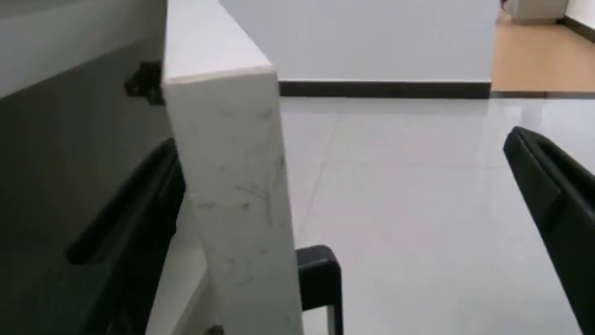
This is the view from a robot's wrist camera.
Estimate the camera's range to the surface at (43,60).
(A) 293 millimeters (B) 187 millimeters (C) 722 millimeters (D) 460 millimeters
(A) 293 millimeters
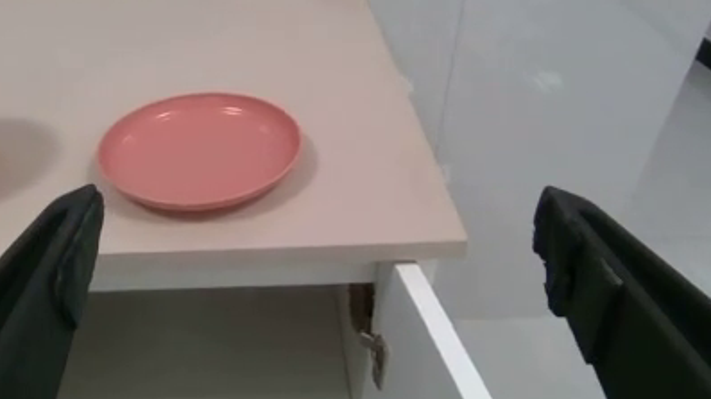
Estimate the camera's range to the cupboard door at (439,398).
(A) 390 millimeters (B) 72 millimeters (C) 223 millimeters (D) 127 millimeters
(A) 390 millimeters
